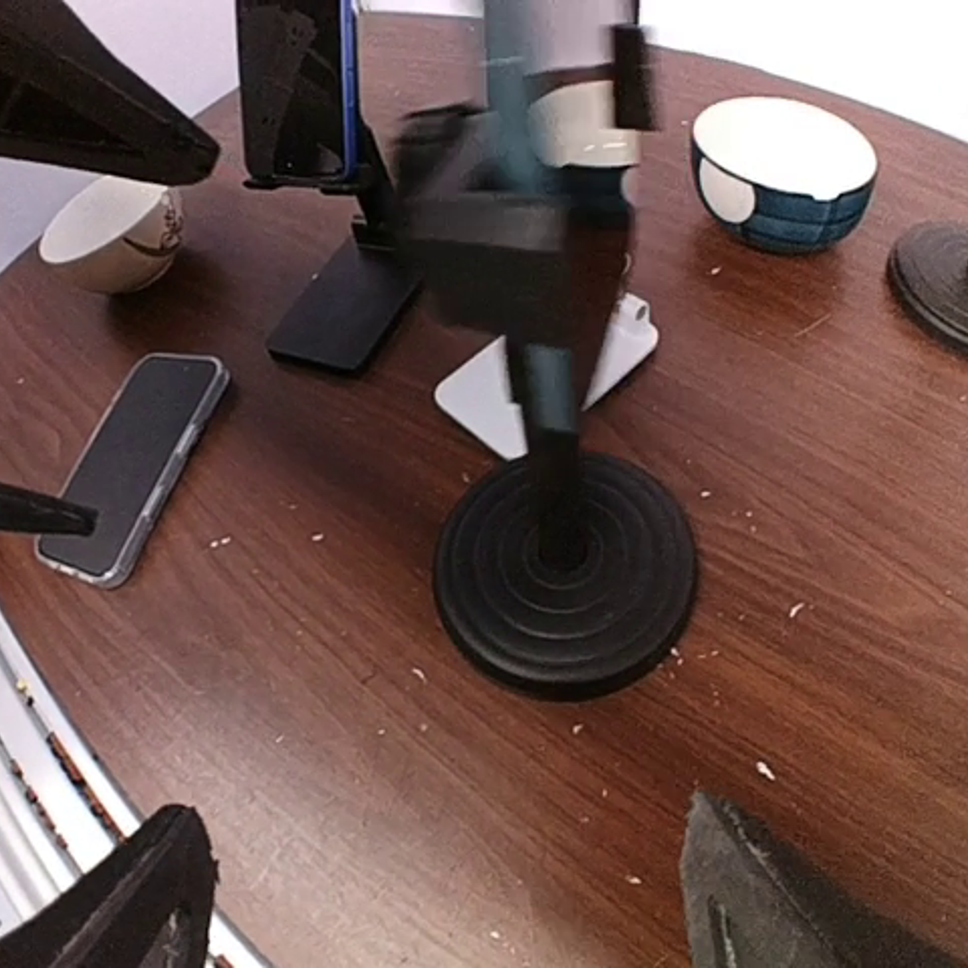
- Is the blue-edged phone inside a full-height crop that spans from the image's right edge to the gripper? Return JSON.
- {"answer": "no"}
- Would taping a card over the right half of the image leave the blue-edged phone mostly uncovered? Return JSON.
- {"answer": "yes"}
